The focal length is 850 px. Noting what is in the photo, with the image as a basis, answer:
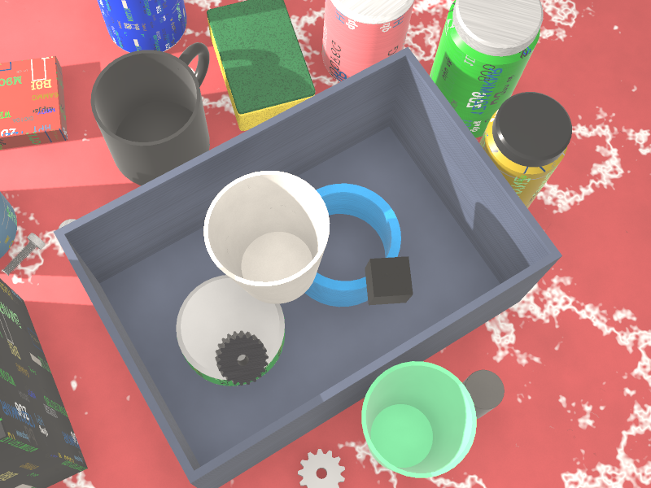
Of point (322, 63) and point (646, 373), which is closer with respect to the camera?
point (646, 373)

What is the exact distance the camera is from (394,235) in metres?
0.68

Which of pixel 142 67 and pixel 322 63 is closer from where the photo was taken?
pixel 142 67

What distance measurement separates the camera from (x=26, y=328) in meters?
0.66

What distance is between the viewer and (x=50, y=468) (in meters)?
0.59

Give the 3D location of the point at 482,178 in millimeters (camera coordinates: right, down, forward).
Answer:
(120, -50, 642)

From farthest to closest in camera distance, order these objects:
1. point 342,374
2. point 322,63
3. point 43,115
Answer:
point 322,63 → point 43,115 → point 342,374

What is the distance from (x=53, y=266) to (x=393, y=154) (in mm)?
309

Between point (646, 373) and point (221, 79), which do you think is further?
point (221, 79)

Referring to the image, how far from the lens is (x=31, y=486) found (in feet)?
2.03

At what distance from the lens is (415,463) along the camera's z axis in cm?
66.3

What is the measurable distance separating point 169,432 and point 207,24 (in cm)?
41.1

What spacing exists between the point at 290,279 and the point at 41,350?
0.774ft

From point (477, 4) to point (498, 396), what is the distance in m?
0.29

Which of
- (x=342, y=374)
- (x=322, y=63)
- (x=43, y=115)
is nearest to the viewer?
(x=342, y=374)

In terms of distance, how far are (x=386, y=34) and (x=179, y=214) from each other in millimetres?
225

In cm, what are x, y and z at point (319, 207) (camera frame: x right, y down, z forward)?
(-0.4, -2.6, 60.3)

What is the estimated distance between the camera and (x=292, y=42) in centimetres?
74.9

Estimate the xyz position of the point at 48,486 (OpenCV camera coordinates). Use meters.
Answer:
(-0.213, 0.186, 0.649)

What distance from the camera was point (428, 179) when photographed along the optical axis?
0.74 m

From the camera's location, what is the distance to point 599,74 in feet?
2.61

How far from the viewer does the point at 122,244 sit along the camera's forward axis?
0.66 metres

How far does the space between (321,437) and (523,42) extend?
1.120 ft
